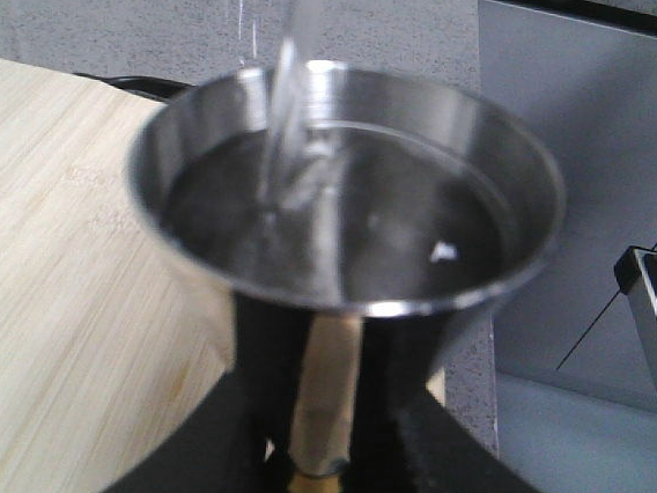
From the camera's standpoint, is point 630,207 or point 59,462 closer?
point 59,462

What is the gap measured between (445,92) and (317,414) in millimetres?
47

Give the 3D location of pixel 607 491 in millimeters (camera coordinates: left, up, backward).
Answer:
(-508, -444, -1081)

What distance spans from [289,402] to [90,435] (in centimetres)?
11.8

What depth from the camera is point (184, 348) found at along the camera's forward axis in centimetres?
18.7

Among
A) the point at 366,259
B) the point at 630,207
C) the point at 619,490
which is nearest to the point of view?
the point at 366,259

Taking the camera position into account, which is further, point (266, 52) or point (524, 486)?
point (266, 52)

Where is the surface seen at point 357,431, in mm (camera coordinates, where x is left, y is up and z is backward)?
(-4, -25, -78)

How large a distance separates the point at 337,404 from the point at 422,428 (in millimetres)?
21

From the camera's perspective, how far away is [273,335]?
0.184 feet

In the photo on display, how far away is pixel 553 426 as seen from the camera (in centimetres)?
115.4

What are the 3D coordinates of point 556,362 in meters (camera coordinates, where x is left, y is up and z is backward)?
(-0.439, -0.222, -1.127)

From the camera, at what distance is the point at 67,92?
271 millimetres

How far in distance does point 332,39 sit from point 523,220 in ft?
1.167

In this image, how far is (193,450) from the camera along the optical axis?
7.4 centimetres

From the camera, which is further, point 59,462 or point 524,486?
point 59,462

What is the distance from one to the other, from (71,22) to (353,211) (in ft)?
1.110

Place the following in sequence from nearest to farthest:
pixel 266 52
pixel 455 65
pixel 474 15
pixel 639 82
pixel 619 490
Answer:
pixel 266 52 → pixel 455 65 → pixel 474 15 → pixel 639 82 → pixel 619 490

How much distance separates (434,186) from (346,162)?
0.58 inches

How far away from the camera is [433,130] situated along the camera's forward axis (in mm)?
85

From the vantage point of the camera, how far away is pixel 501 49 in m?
0.714

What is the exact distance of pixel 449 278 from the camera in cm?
9.0

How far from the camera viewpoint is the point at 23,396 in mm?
168
